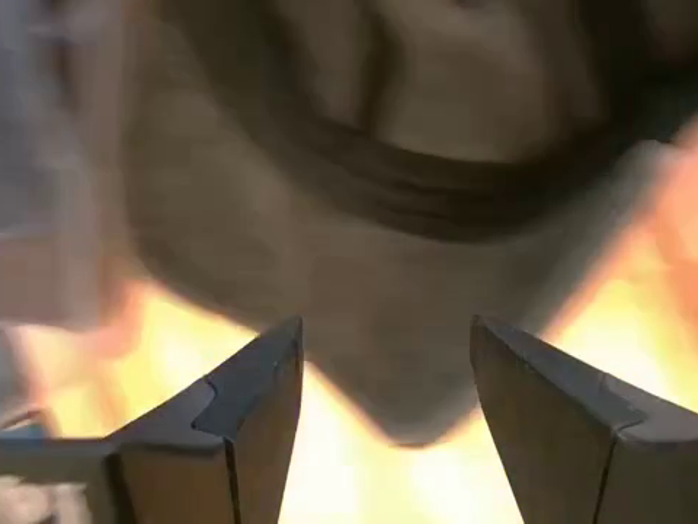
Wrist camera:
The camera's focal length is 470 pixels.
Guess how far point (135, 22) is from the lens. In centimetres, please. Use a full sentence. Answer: The camera depth at point (135, 22) is 22.2 cm.
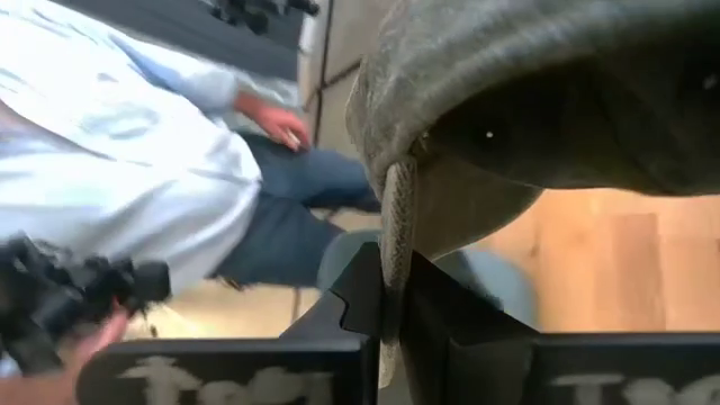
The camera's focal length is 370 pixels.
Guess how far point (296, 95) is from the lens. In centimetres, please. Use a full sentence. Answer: The camera depth at point (296, 95) is 266.5 cm.
